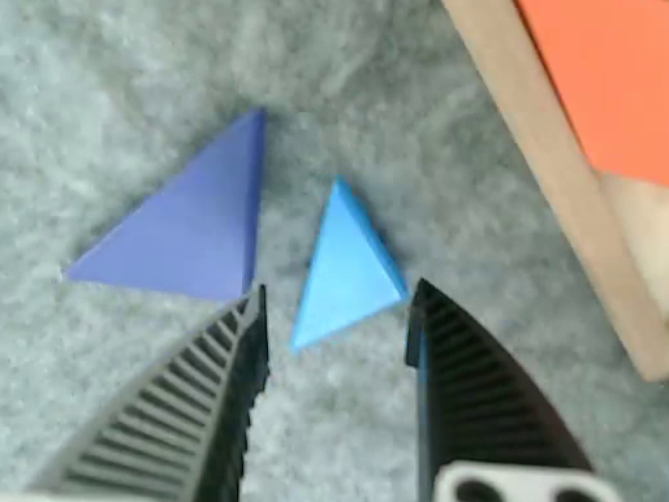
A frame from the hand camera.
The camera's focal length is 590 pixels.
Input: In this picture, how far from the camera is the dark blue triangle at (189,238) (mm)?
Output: 135
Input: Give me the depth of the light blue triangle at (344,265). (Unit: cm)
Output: 14.1
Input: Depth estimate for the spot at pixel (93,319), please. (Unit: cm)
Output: 15.8
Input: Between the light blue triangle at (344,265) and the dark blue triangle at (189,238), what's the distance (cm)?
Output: 3.7
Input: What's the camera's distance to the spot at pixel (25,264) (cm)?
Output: 15.1
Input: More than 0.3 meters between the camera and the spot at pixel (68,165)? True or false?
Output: false
